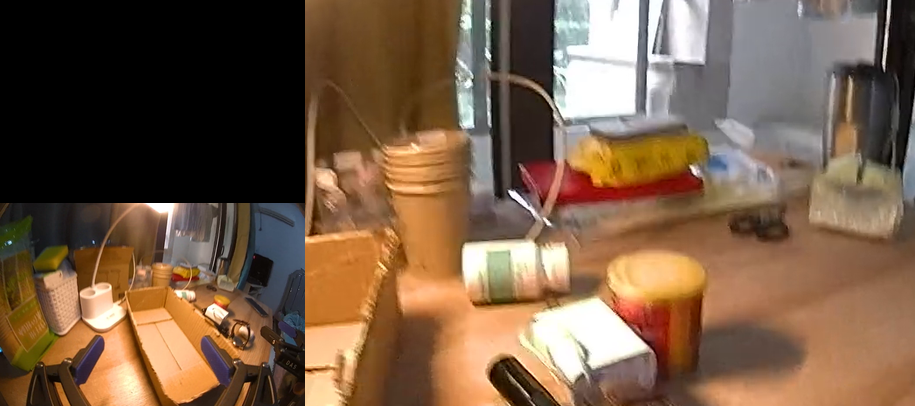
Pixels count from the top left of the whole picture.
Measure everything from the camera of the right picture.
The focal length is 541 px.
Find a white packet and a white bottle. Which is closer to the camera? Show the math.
White packet: pixel (590, 352), depth: about 26.2 cm
White bottle: pixel (514, 270), depth: about 37.7 cm
Comparison: 26.2 < 37.7
Closer: white packet
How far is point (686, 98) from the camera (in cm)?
233.2
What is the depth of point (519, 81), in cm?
61.6
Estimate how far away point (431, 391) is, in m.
0.290
